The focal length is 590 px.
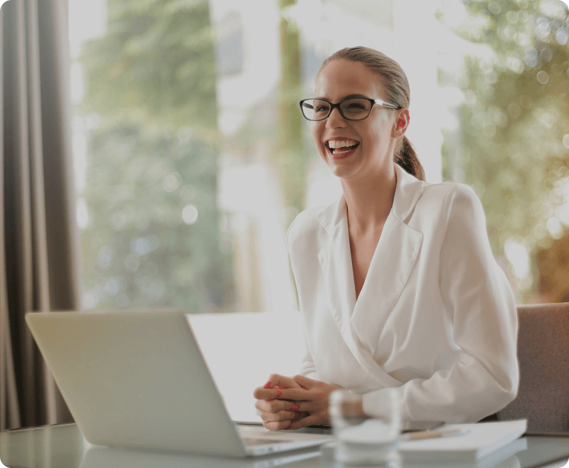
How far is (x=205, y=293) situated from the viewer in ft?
10.9

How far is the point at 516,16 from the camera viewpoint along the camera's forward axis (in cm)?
308

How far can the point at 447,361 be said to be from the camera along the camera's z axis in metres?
1.31

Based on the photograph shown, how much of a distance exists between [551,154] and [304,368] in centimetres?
208

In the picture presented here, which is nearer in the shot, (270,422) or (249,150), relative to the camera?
(270,422)

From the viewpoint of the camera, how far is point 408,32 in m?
3.15

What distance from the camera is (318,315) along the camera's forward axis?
149 cm

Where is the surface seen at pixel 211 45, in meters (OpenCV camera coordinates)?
(-0.42, -1.08, 3.42)

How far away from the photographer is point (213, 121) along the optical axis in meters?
3.40

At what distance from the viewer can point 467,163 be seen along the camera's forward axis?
315 centimetres

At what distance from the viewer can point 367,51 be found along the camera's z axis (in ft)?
4.84

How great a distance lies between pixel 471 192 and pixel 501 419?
511 millimetres

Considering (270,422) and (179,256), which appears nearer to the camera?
(270,422)

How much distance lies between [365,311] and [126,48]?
2704 mm

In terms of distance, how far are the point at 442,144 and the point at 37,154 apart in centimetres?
201

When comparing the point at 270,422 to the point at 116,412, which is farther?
the point at 270,422

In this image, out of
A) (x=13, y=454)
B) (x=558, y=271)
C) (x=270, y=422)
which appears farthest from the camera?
(x=558, y=271)

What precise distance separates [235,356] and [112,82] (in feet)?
5.76

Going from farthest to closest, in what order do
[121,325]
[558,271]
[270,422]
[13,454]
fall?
[558,271] > [270,422] > [13,454] > [121,325]

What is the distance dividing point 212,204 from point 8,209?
121cm

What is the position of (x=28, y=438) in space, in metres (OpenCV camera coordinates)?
(-0.46, 0.36, 1.05)

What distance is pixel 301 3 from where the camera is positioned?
10.6ft

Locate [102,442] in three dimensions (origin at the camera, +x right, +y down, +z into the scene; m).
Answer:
(-0.29, 0.33, 0.93)
